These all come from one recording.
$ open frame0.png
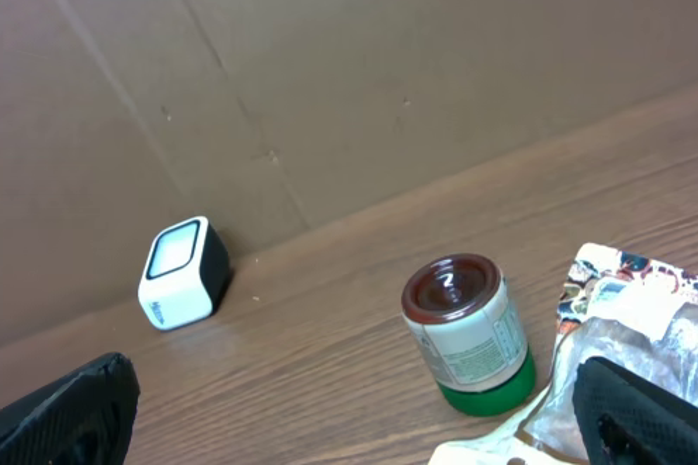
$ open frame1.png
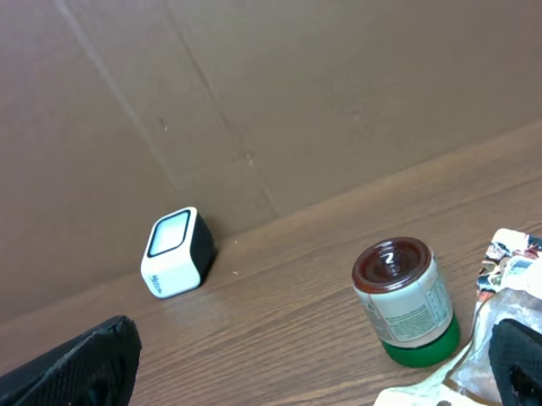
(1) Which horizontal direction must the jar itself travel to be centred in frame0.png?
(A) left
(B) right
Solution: (A)
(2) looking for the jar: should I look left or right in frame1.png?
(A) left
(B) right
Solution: (B)
